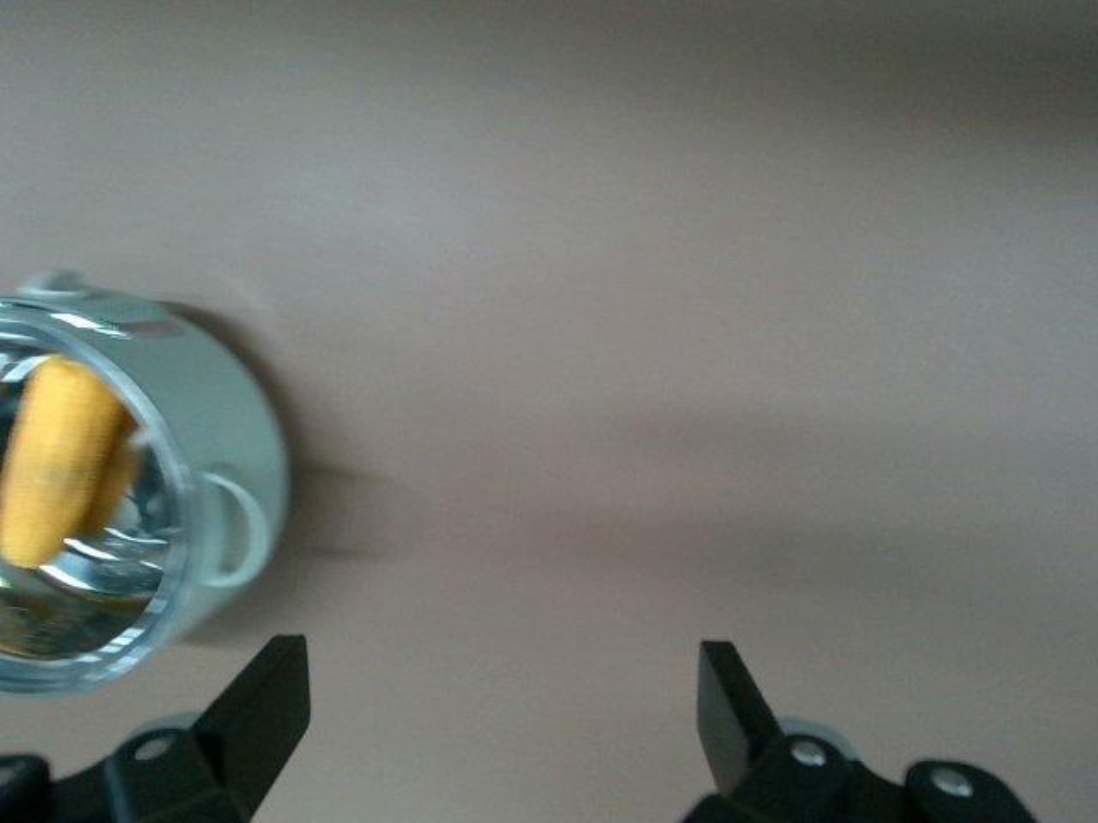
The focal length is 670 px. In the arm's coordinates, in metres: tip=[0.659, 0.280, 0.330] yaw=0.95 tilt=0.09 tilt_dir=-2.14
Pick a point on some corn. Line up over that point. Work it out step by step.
Corn: pixel (71, 419)
Spot straight below the gripper: (574, 441)
Gap right in the image ≈ -0.304 m
Gap up in the image ≈ 0.030 m
Image right, in the arm's axes = (cos(yaw), sin(yaw)) = (cos(0.95), sin(0.95)) = (0.582, 0.813)
Image up, in the arm's axes = (-sin(yaw), cos(yaw)) = (-0.813, 0.582)
Move = gap right × image right + gap up × image up = -0.304 × (0.582, 0.813) + 0.030 × (-0.813, 0.582) = (-0.201, -0.230) m
New position = tip + move = (0.659, 0.280) + (-0.201, -0.230) = (0.458, 0.050) m
Distance to move = √((-0.201)² + (-0.230)²) = 0.305 m
Lined up before moving (within 0.02 m)? 0.305 ≥ 0.02, so no
